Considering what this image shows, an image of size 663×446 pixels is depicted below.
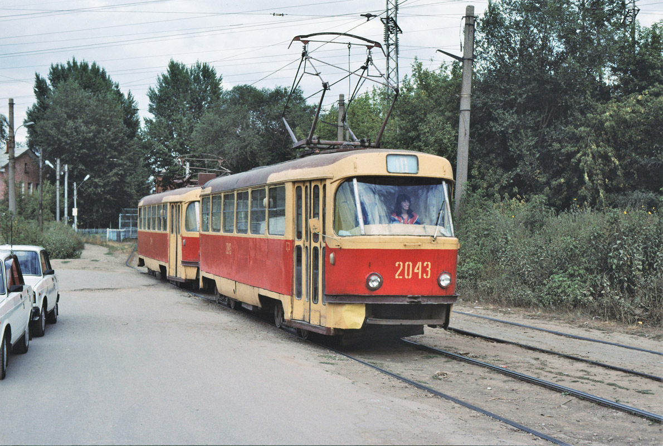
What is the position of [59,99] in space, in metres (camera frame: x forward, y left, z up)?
(63.78, 25.46, 11.57)

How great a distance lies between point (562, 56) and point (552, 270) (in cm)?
1870

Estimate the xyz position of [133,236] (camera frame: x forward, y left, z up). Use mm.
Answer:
(72812, 21132, -1460)

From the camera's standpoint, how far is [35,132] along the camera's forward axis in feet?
214

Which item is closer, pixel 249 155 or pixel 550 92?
pixel 550 92

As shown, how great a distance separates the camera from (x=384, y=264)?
31.6 ft

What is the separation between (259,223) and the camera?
42.3ft

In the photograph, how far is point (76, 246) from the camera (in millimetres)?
37781

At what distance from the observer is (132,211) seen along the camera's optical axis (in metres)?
73.6

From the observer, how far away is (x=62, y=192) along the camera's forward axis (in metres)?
64.5

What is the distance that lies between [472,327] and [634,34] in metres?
24.2

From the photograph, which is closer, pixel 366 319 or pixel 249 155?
pixel 366 319

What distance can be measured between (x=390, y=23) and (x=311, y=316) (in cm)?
3118

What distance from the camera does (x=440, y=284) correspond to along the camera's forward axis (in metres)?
9.91

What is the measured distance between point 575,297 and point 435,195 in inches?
247

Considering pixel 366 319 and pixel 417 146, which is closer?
pixel 366 319

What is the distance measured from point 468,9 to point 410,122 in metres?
10.7

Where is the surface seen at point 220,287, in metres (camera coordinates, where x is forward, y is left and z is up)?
(16.06, 2.62, -1.53)

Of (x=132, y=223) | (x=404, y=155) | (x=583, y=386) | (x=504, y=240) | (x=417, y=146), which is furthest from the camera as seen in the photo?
(x=132, y=223)

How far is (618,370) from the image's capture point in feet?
31.0

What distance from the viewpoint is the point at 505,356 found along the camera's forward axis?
10469 millimetres

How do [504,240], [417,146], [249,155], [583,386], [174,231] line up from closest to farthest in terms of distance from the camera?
[583,386] → [504,240] → [174,231] → [417,146] → [249,155]

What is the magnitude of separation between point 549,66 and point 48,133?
48080 millimetres
